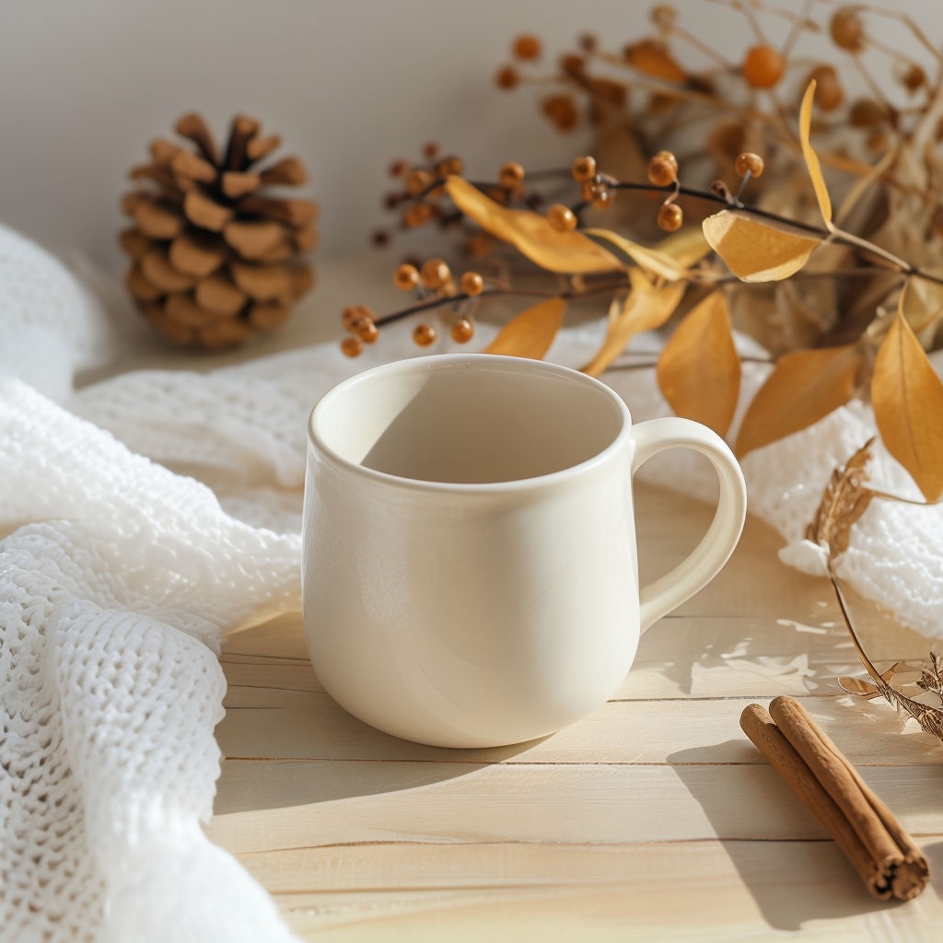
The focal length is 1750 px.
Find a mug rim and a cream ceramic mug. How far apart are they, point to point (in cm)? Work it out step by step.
Mug rim: at (469, 485), depth ≈ 42.2 cm
Cream ceramic mug: at (486, 546), depth ≈ 43.0 cm
Offset across the image ≈ 1.5 cm
Depth offset = 43.0 - 42.2 = 0.8 cm
Distance = √(offset across the image² + depth offset²) = √(1.5² + 0.8²) = 1.7 cm
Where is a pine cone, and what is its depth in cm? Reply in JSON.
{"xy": [217, 237], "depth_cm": 69.8}
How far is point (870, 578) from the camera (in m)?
0.527
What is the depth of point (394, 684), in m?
0.448
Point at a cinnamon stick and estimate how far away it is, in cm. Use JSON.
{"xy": [838, 798], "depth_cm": 44.0}
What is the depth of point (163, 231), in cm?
68.1
